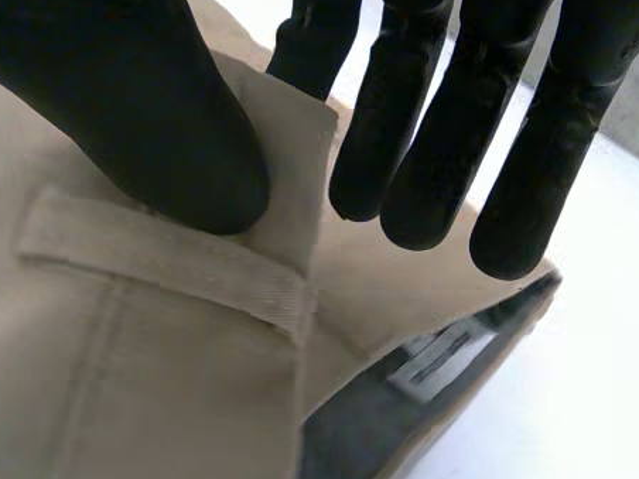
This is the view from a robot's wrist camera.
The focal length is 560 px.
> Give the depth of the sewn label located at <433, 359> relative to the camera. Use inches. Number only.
8.7
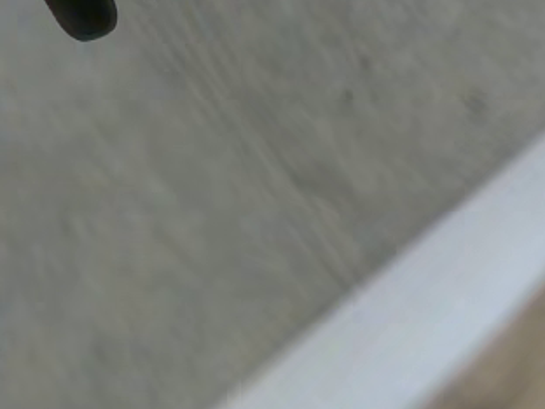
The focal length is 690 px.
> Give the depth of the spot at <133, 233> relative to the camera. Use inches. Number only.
23.3
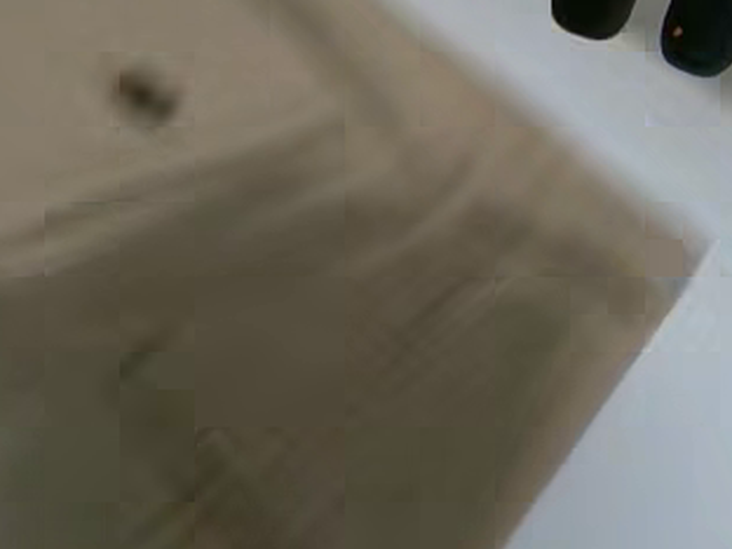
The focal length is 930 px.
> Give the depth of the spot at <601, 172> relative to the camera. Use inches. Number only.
16.7
